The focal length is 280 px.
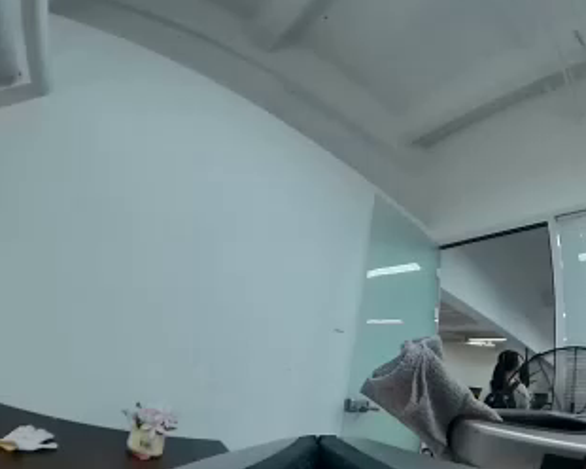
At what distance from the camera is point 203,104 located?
63.91 inches

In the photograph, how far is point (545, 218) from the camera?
174.7cm

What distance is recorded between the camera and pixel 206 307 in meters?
1.286

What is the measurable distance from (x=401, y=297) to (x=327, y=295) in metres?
0.716

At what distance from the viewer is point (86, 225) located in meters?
1.119

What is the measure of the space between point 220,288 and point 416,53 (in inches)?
96.51

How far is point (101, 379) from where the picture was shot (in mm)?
949

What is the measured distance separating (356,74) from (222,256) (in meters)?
2.120

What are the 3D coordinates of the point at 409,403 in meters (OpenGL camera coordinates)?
(0.060, -0.085, -0.121)

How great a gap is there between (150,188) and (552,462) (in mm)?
1512

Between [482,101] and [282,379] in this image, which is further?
[482,101]

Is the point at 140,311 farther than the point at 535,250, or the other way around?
the point at 535,250

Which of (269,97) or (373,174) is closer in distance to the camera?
(269,97)

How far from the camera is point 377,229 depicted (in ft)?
6.891

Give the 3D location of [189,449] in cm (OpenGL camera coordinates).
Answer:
(-42.7, -81.2, -88.9)

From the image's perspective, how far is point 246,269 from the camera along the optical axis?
145.6 centimetres

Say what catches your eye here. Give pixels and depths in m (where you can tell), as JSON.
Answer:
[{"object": "cloth", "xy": [414, 386], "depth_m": 0.125}, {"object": "fan", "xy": [583, 382]}]

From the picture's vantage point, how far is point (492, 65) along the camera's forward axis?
6.828 feet
